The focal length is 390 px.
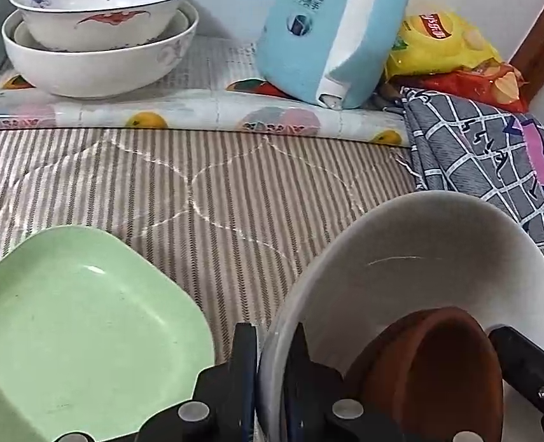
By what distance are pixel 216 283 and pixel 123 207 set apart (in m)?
0.09

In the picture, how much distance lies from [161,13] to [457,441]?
0.34 m

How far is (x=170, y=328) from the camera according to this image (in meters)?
0.22

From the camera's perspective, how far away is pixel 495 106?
0.42m

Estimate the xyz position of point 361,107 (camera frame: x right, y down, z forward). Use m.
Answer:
(0.106, -0.134, 0.442)

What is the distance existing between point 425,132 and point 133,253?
0.30 meters

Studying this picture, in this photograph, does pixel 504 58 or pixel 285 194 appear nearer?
pixel 285 194

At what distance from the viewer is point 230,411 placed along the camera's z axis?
7.7 centimetres

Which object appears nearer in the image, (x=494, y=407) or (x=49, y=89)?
(x=494, y=407)

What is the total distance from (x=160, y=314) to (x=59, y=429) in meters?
0.09

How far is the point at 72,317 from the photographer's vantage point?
209mm

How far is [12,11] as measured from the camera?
1.150ft

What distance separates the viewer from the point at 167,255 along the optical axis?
0.27m

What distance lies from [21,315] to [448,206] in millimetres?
231

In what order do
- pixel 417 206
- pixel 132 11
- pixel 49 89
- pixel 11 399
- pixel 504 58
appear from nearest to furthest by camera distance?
pixel 417 206, pixel 11 399, pixel 132 11, pixel 49 89, pixel 504 58

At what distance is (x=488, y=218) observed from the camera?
4.69 inches

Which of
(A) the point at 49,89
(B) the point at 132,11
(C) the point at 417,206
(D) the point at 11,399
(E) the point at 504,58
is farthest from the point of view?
(E) the point at 504,58

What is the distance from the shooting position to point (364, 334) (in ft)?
0.43

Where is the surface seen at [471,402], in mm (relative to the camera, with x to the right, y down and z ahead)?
(73, 65, 117)

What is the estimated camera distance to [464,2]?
0.48 m

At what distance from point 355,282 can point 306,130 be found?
26.6cm

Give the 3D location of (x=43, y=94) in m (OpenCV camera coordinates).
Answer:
(-0.212, -0.120, 0.306)

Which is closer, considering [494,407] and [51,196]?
[494,407]
